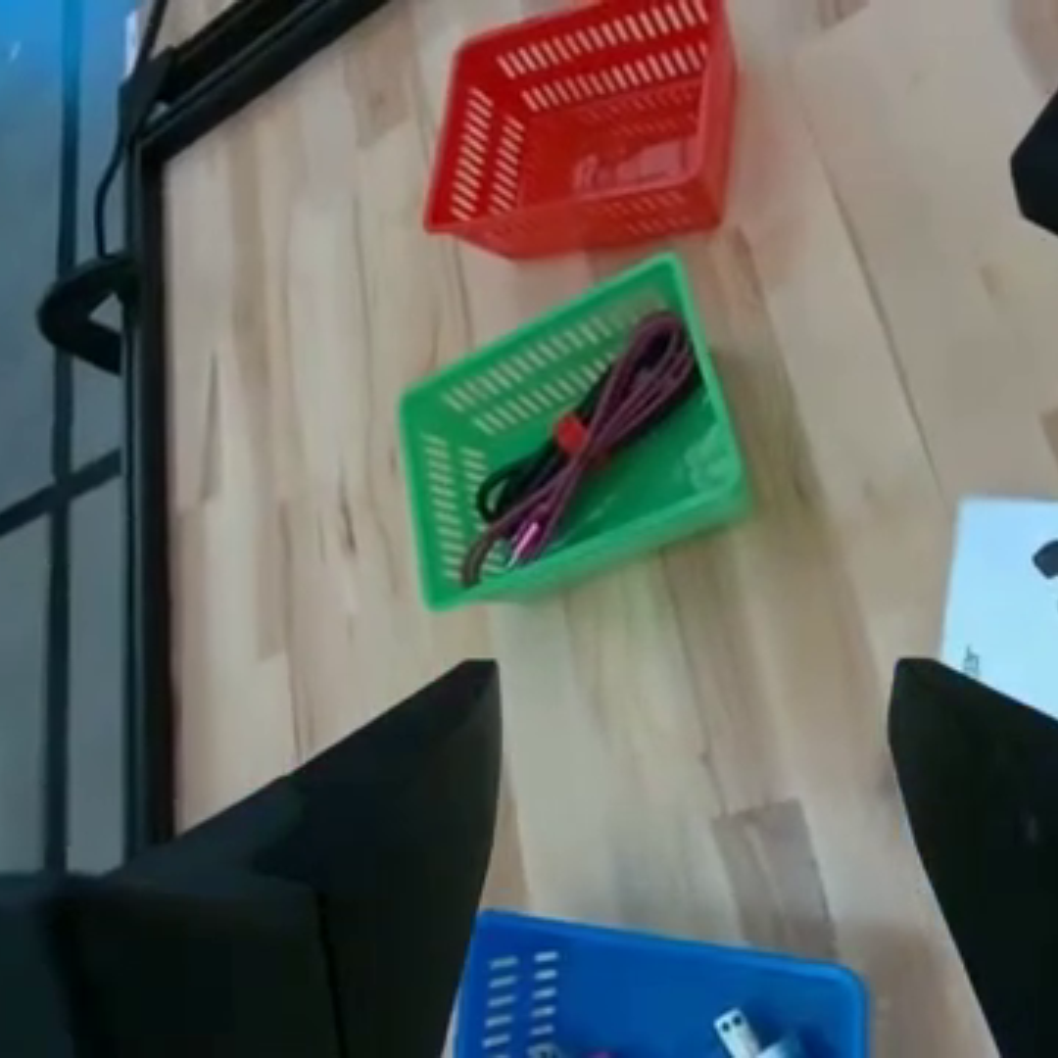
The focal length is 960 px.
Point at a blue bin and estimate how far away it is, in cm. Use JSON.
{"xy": [589, 988], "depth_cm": 38.2}
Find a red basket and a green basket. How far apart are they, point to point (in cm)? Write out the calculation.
Red basket: at (583, 157), depth ≈ 51.5 cm
Green basket: at (483, 409), depth ≈ 46.6 cm
Gap across the image ≈ 15.2 cm
Depth gap = 51.5 − 46.6 = 4.9 cm
Total distance = √(gap across the image² + depth gap²) = √(15.2² + 4.9²) = 16.0 cm
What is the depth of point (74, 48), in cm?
277.4
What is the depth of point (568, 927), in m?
0.340
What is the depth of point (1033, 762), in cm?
7.8
